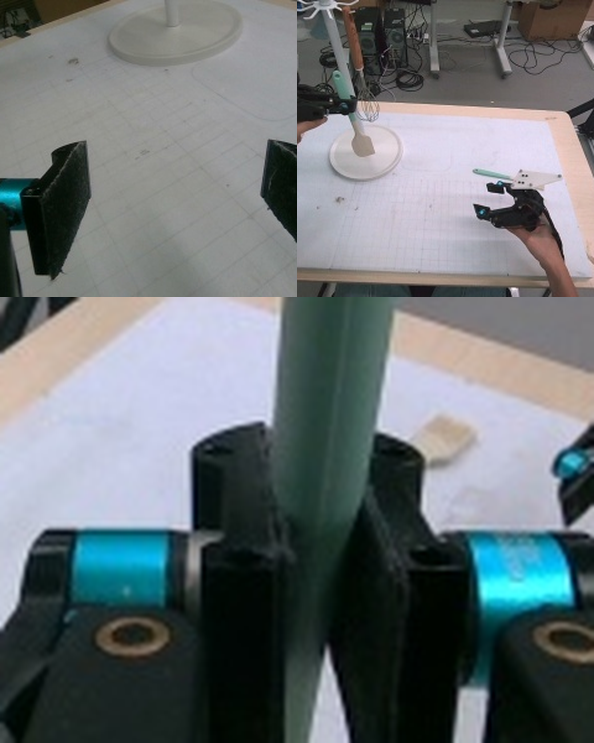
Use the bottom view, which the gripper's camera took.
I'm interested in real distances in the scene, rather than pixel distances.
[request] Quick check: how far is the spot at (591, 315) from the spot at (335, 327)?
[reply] ~222.3 centimeters
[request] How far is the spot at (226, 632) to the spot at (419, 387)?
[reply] ~60.6 centimeters
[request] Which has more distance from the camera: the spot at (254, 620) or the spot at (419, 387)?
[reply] the spot at (419, 387)
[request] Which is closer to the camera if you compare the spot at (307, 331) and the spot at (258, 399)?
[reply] the spot at (307, 331)
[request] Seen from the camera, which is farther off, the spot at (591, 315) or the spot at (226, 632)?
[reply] the spot at (591, 315)
